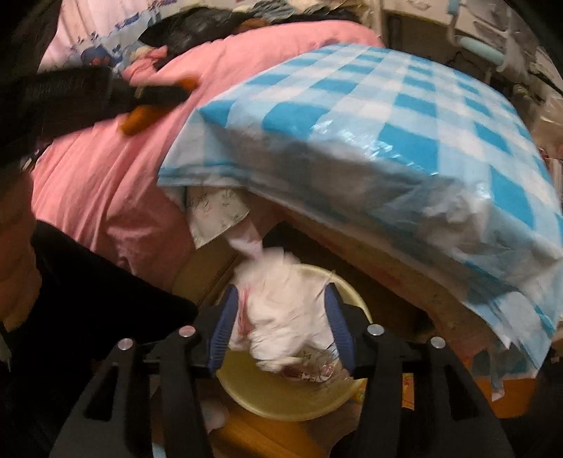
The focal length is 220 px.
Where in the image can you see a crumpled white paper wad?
[282,310]

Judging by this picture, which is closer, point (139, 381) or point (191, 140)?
point (139, 381)

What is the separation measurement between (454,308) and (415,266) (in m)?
0.10

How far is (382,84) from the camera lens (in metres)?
0.22

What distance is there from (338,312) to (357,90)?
0.848ft

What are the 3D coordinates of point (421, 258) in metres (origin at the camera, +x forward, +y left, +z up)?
(0.182, -0.139, -0.022)

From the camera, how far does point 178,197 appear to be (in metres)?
0.29

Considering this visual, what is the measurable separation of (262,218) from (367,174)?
0.24 meters

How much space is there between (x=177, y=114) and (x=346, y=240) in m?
0.31

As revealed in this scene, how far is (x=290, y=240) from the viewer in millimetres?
510

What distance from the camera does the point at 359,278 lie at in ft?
1.57

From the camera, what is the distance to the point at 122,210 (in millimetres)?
228

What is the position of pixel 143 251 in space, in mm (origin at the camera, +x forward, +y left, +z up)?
(271, 203, -22)

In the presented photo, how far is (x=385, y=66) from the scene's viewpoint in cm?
27.3

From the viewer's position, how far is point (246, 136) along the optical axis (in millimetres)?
216

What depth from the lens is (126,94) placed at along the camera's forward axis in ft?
0.23

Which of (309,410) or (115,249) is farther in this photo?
(115,249)

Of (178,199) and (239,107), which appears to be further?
(178,199)
